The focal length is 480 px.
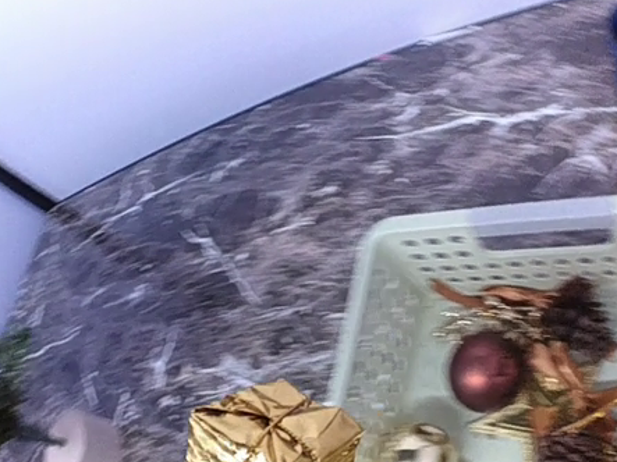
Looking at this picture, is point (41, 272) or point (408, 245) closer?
point (408, 245)

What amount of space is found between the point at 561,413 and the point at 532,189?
16.7cm

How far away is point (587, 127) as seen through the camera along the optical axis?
1.077 feet

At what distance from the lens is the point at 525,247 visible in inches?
10.01

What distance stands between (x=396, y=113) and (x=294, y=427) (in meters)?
0.39

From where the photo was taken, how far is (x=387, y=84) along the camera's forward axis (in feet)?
1.59

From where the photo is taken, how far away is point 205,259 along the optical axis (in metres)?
0.49

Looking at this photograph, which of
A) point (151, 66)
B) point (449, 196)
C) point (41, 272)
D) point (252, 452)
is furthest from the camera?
point (41, 272)

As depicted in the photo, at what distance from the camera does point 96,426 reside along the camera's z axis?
1.328 ft

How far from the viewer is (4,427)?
30.9cm

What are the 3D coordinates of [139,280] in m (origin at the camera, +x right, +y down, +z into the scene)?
(-0.202, 0.058, 0.546)

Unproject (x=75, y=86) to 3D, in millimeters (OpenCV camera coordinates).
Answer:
(-341, -219, 629)

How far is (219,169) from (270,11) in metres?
0.20

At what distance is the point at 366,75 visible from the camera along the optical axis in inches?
20.07

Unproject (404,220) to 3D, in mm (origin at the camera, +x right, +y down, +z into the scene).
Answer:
(56, -6, 276)

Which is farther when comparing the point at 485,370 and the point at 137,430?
the point at 137,430

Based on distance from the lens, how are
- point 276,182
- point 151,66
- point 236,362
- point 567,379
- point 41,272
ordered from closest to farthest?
point 567,379 → point 236,362 → point 276,182 → point 151,66 → point 41,272

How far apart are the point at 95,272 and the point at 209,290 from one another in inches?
9.97

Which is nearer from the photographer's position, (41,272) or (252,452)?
(252,452)

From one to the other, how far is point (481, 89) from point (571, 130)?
0.10m

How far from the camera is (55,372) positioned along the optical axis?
55.7 cm

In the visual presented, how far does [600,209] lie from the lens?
21.3cm

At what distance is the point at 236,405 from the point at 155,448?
0.35 metres
